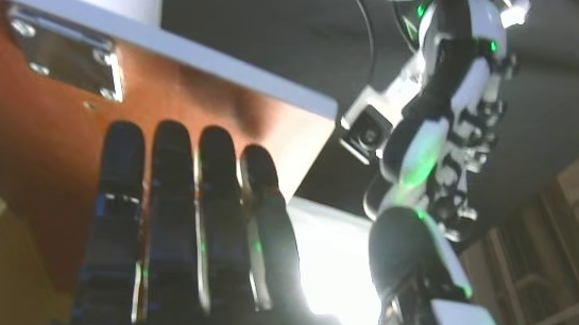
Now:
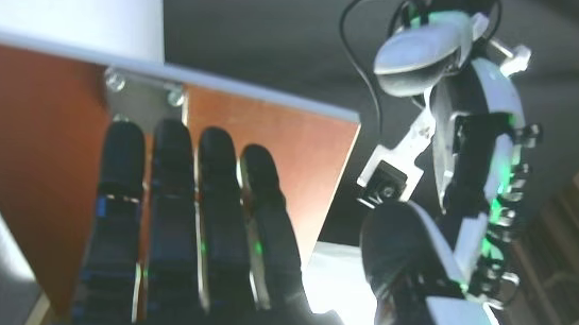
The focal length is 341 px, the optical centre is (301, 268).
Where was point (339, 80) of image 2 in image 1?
[341, 33]
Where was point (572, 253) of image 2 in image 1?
[546, 257]
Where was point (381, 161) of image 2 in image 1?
[369, 106]
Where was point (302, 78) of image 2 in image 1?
[303, 25]
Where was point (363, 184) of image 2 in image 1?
[347, 126]
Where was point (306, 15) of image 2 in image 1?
out of view
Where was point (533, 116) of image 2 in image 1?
[529, 105]
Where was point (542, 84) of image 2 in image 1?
[543, 72]
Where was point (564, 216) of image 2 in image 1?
[546, 220]
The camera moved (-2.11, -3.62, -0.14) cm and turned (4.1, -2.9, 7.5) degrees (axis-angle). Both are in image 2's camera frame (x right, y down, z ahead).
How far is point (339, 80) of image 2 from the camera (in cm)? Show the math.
In image 1: (341, 33)
Lens distortion: too large to triangulate
Estimated depth ≈ 61.2 cm
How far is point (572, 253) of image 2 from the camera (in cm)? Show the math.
In image 1: (546, 257)
Lens distortion: too large to triangulate
Estimated depth ≈ 179.8 cm
